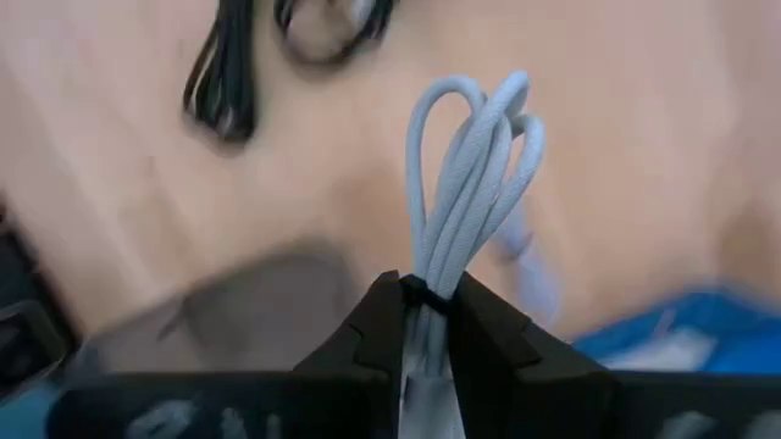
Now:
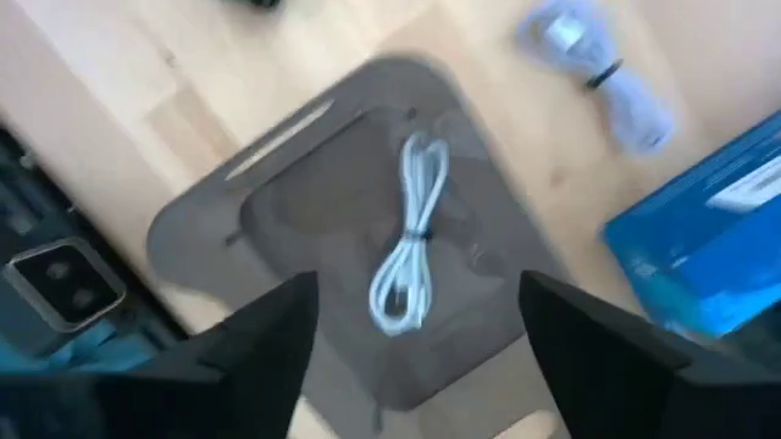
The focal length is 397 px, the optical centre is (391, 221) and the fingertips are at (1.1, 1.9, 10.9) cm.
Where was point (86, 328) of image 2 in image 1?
[17, 394]
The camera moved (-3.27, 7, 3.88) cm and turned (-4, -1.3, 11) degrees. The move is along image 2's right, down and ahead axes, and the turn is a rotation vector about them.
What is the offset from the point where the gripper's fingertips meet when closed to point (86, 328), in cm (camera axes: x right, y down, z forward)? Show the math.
Same point in image 1: (17, 394)
Lens distortion: small
With the camera's turn undone = (17, 394) rotated by (4, 1.3, -11) degrees = (80, 422)
Disparity in y = 422 - 328 = 94 px
Pixels from centre = 422 - 221 = 201 px
Depth = (focal length * move down - pixels from centre * move ahead) / disparity = (397 * 7 - 201 * 3.88) / 94 = (2779 - 779.88) / 94 = 1999.12 / 94 = 21.3 cm
Right of the camera ≈ -16.6 cm
Down from the camera ≈ 5.9 cm
From the fingertips = (right, down, depth) - fingertips = (-16.6, 5.9, 21.3) - (1.1, 1.9, 10.9) = (-17.7, 4.0, 10.4) cm
Between the fingers? no
